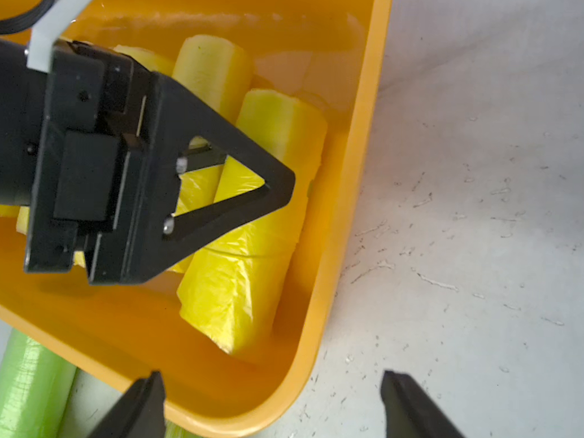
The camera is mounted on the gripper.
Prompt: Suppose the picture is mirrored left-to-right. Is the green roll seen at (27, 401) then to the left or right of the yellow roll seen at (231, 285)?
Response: Right

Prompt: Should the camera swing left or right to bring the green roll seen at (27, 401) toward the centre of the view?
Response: Left

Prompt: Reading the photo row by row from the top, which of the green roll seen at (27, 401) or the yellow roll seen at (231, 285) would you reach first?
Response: The yellow roll

